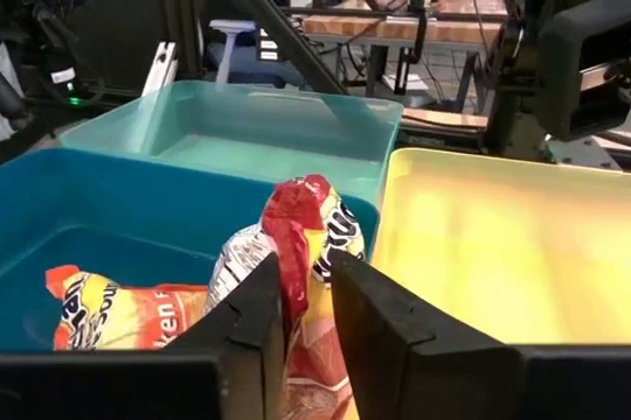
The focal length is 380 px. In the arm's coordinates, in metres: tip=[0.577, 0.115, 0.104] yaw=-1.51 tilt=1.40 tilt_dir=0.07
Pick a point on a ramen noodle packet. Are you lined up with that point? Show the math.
Ramen noodle packet: at (117, 316)
Spot straight below the gripper: (318, 272)
Gap right in the picture ≈ -0.067 m
Gap up in the picture ≈ 0.007 m (measured in the arm's xy plane; from this camera angle, the point appears below the landing spot)
Picture right, in the arm's axes = (cos(yaw), sin(yaw)) = (cos(-1.51), sin(-1.51)) = (0.061, -0.998)
Picture up, in the arm's axes = (-sin(yaw), cos(yaw)) = (0.998, 0.061)
Move = gap right · picture right + gap up · picture up = -0.067 · (0.061, -0.998) + 0.007 · (0.998, 0.061) = (0.003, 0.067) m
Goal = tip + move = (0.577, 0.115) + (0.003, 0.067) = (0.580, 0.182) m
Distance to move = √(0.003² + 0.067²) = 0.067 m
Lined up (within 0.02 m)? 0.067 ≥ 0.02, so no
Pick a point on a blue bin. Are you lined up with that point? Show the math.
Blue bin: at (136, 219)
Spot straight below the gripper: (318, 272)
Gap right in the picture ≈ -0.123 m
Gap up in the picture ≈ 0.157 m
Picture right, in the arm's axes = (cos(yaw), sin(yaw)) = (cos(-1.51), sin(-1.51)) = (0.061, -0.998)
Picture up, in the arm's axes = (-sin(yaw), cos(yaw)) = (0.998, 0.061)
Move = gap right · picture right + gap up · picture up = -0.123 · (0.061, -0.998) + 0.157 · (0.998, 0.061) = (0.149, 0.132) m
Goal = tip + move = (0.577, 0.115) + (0.149, 0.132) = (0.726, 0.247) m
Distance to move = √(0.149² + 0.132²) = 0.199 m
Lined up (within 0.02 m)? 0.199 ≥ 0.02, so no
